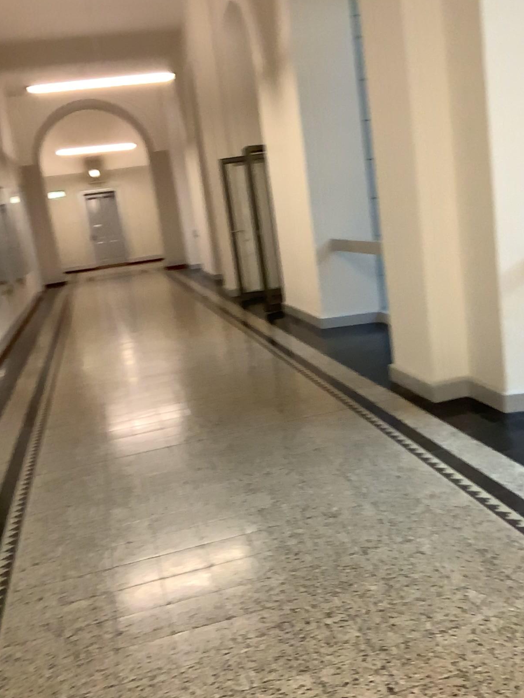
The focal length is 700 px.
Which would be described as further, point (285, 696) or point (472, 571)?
point (472, 571)

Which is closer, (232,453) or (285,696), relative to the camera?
(285,696)

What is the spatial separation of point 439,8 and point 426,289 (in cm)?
169

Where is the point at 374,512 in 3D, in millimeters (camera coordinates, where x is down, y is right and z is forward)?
(743, 508, 3182)

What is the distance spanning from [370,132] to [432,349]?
1.58 m

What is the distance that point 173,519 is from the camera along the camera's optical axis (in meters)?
3.41

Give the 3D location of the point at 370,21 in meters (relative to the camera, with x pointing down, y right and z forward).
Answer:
(-2.12, 0.70, 4.50)

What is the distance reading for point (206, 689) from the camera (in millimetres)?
2176

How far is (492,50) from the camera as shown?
12.5ft

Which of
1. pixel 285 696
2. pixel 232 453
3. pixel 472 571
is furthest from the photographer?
pixel 232 453

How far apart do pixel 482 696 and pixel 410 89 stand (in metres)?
3.46

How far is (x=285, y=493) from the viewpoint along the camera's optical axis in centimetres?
353

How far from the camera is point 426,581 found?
2.57m

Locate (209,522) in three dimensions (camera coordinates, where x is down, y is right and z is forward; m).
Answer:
(0.82, -0.24, 3.32)

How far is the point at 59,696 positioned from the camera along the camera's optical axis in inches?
88.9

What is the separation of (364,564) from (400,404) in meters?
2.04

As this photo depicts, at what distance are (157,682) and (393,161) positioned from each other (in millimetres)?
3489

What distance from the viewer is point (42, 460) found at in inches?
178

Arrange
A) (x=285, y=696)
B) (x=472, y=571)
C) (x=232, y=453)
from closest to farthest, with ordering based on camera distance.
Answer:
1. (x=285, y=696)
2. (x=472, y=571)
3. (x=232, y=453)

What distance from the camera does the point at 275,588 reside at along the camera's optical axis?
8.81 feet

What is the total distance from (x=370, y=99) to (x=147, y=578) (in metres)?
3.43

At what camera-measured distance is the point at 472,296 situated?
173 inches
